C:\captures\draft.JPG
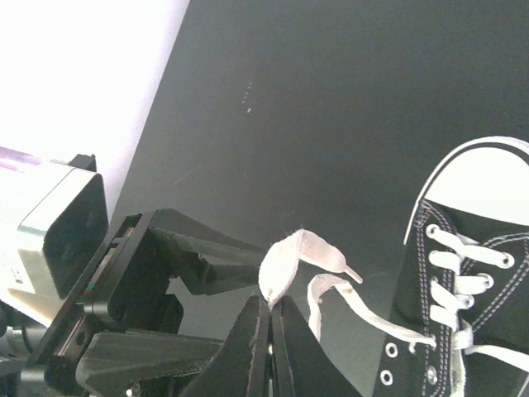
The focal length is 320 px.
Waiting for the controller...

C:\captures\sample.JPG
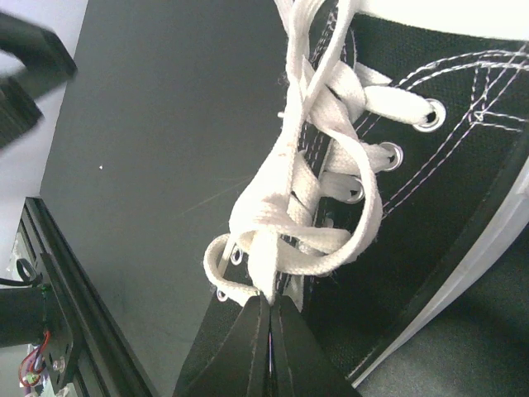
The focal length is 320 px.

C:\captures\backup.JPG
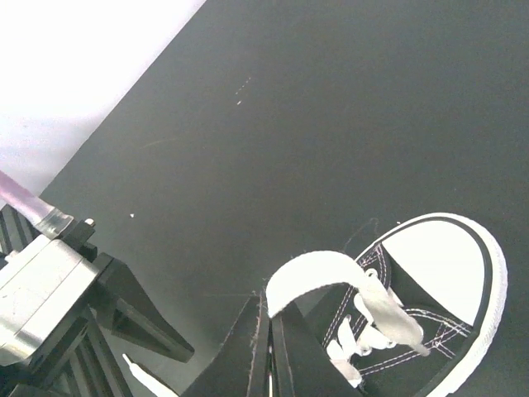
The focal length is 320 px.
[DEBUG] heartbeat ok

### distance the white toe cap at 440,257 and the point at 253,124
25.8 cm

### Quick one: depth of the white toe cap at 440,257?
19.6 cm

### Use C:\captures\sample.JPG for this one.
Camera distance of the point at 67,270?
37.7 cm

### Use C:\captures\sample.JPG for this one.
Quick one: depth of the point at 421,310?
9.6 cm

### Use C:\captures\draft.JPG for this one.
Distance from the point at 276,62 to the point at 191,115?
17.0 cm

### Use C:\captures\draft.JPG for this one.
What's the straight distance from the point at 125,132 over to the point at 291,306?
66.1 cm

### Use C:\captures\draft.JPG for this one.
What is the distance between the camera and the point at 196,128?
48.9 cm

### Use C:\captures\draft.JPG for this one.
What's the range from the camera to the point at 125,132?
65.7 cm

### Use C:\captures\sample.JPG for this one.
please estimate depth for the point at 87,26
48.8 cm

